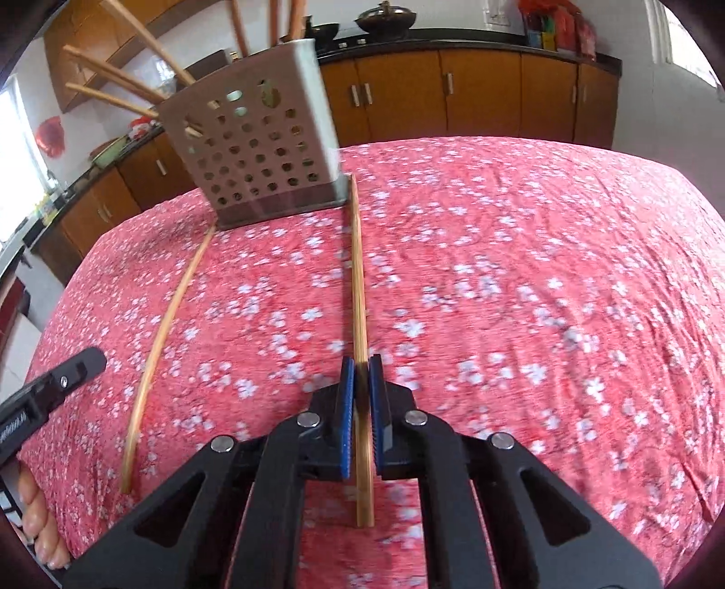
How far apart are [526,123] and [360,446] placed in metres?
1.631

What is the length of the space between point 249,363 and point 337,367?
0.053m

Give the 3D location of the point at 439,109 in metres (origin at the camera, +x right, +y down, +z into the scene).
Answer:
(0.372, -0.887, 1.096)

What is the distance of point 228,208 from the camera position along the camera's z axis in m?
0.238

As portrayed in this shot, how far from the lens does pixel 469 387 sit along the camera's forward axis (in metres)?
0.118

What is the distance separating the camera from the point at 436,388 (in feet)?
0.398

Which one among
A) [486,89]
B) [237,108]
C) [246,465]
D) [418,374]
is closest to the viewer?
[246,465]

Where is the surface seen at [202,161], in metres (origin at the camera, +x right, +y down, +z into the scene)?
(-0.138, -0.115, 0.194)

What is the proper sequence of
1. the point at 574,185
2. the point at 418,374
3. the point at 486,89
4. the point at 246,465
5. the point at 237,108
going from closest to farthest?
the point at 246,465, the point at 418,374, the point at 237,108, the point at 574,185, the point at 486,89

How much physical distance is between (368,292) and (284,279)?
61 millimetres

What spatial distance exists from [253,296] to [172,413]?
97 mm

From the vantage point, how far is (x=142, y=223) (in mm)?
353

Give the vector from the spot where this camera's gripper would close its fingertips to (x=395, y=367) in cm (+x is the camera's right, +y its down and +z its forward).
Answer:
(1.5, -0.1, 0.4)

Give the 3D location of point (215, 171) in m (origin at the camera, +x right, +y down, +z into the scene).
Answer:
(-0.128, -0.108, 0.204)

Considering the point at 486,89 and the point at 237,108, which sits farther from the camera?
the point at 486,89

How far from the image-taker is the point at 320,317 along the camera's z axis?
0.526ft

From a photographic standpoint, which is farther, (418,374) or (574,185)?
(574,185)

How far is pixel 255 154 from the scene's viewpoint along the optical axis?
194 mm

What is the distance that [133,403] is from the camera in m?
0.140

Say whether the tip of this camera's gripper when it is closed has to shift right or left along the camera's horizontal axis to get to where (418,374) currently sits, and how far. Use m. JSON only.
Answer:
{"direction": "right", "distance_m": 0.026}

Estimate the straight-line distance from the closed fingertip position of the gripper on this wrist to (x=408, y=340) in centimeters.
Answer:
2.8

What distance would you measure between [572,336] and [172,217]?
0.451 meters

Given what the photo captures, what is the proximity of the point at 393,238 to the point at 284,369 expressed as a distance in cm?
11.4

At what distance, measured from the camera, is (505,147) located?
0.900 ft

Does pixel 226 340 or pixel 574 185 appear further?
pixel 574 185

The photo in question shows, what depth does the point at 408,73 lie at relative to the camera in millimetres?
959

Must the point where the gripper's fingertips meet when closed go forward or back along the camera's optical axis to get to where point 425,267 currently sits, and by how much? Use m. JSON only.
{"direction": "forward", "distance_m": 0.041}
